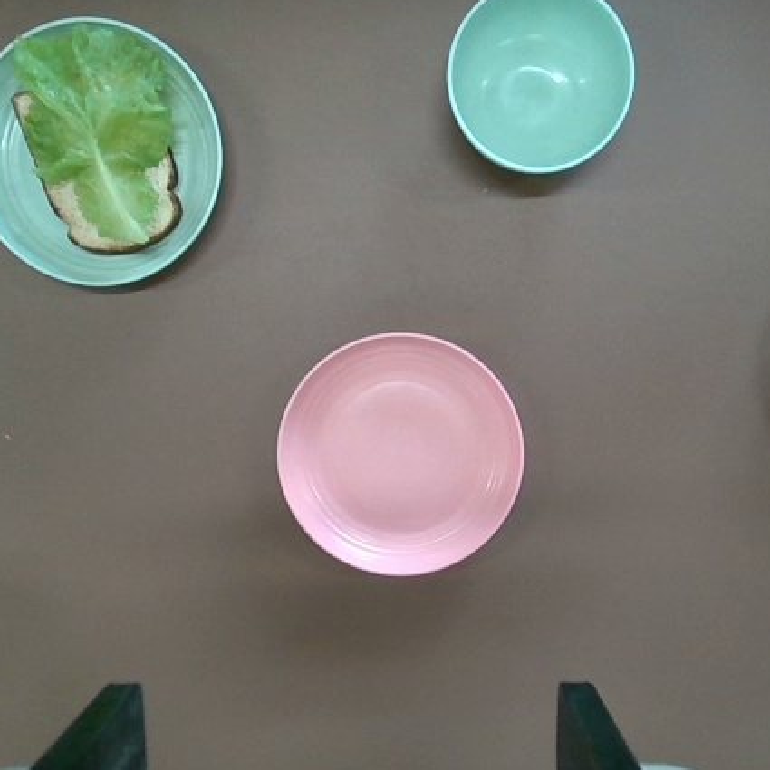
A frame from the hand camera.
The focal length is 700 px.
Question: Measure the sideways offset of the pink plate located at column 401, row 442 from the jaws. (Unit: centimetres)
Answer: right by 1.3 centimeters

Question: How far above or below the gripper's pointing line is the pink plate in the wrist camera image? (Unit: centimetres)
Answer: up by 1.8 centimeters

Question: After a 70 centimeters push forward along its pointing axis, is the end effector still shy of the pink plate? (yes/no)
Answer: no

